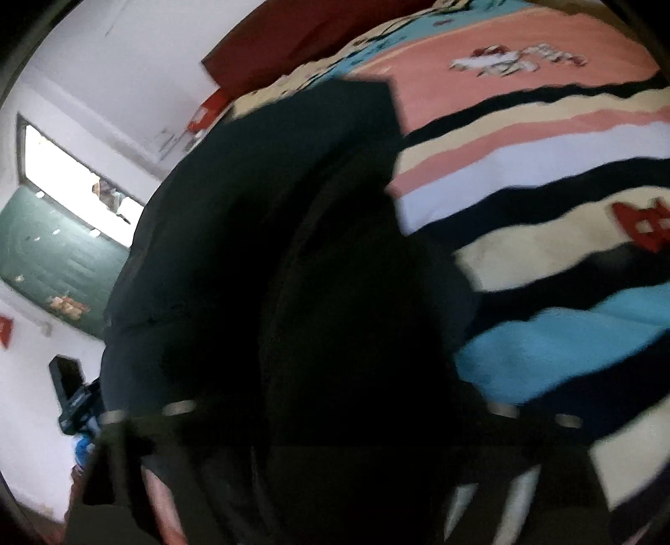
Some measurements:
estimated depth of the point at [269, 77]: 1048 millimetres
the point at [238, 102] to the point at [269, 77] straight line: 244 millimetres
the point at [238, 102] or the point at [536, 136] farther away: the point at [238, 102]
